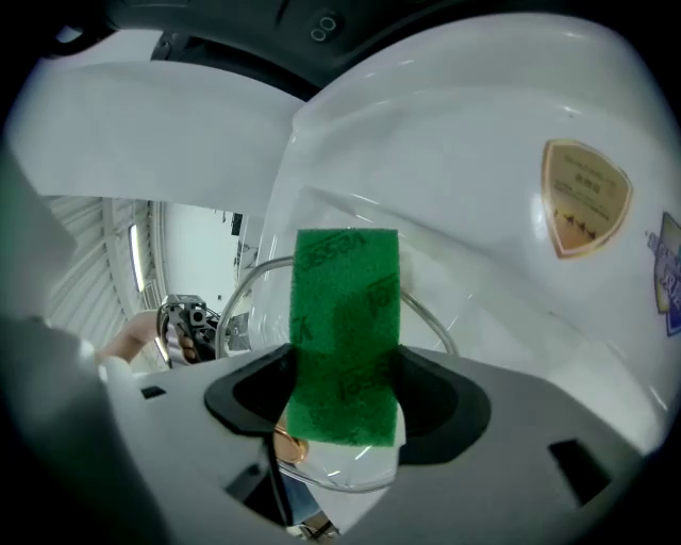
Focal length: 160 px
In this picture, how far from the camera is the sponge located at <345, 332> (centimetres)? I'd estimate 9.3 centimetres.
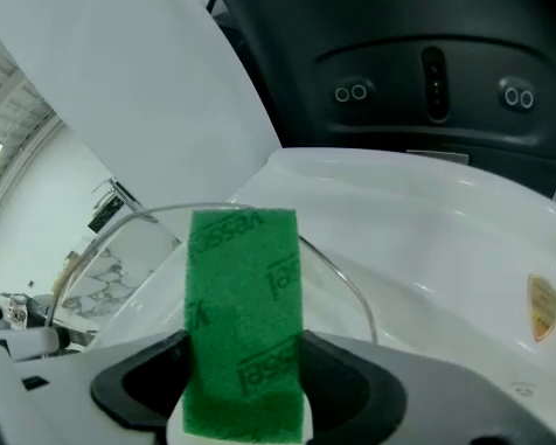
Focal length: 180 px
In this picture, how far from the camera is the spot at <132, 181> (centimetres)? I'd estimate 16.2 centimetres.
